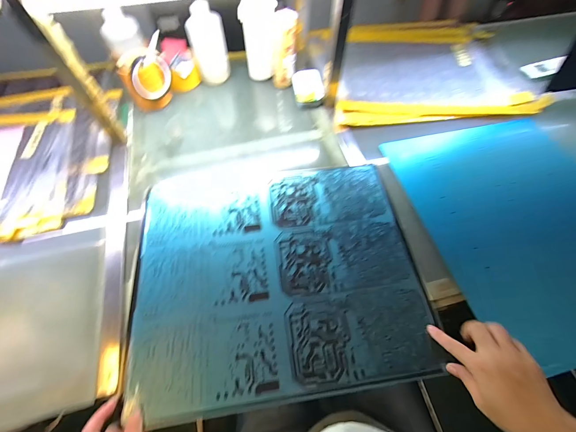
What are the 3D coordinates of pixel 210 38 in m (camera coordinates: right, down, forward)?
(-0.183, -0.418, 0.628)

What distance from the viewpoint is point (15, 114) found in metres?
0.622

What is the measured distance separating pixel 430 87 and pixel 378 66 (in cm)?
15.3

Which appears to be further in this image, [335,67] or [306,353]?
[335,67]

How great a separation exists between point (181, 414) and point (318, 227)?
35.4cm

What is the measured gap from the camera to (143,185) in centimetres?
55.7

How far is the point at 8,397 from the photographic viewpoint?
398 mm

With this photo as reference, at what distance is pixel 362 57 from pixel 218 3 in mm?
396

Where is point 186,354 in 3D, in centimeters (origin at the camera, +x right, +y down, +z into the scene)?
(-15.4, 20.9, 40.5)

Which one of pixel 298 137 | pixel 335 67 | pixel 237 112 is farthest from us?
pixel 237 112

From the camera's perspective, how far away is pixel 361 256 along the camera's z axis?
481mm

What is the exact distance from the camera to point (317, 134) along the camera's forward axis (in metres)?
0.629

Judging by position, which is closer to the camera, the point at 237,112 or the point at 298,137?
the point at 298,137

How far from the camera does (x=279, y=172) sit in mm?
569

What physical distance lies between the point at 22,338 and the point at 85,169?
321 mm

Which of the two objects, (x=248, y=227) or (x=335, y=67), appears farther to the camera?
(x=335, y=67)

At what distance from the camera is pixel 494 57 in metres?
0.737

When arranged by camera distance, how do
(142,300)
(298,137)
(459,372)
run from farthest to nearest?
(298,137) → (142,300) → (459,372)

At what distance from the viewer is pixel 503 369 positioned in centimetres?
32.4

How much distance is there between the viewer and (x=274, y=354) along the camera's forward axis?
0.407 meters

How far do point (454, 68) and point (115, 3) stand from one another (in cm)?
81.9

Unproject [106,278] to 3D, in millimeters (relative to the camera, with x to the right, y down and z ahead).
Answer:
(-311, 107, 458)

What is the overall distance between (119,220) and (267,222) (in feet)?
0.925
